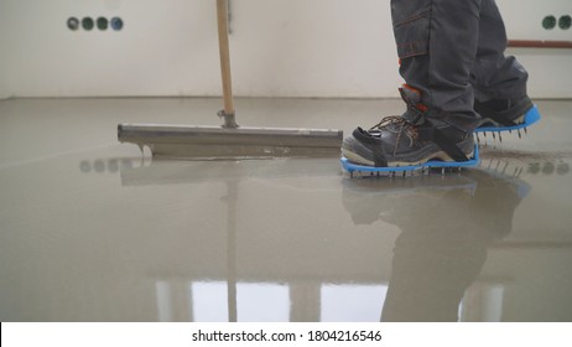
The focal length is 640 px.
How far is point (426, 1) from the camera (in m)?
1.350
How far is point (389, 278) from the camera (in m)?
1.029
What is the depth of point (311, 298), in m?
0.986
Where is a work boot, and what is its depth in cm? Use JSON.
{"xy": [409, 138], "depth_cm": 143.4}
